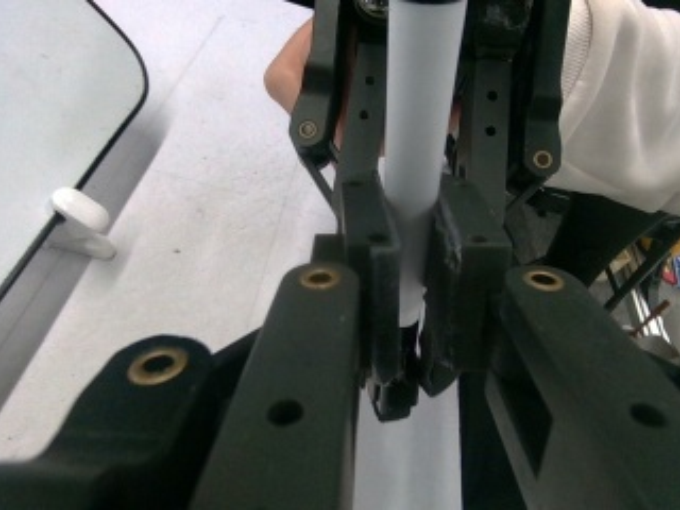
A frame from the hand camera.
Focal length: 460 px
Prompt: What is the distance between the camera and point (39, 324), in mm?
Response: I'd say 206 millimetres.

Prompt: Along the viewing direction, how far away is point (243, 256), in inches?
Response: Around 9.9 inches.

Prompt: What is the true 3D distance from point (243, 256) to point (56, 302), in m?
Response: They're about 0.086 metres apart.

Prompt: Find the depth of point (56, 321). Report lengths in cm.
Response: It's 20.8 centimetres away.

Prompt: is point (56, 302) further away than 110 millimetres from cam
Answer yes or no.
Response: yes

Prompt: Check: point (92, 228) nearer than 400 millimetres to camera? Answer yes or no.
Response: yes

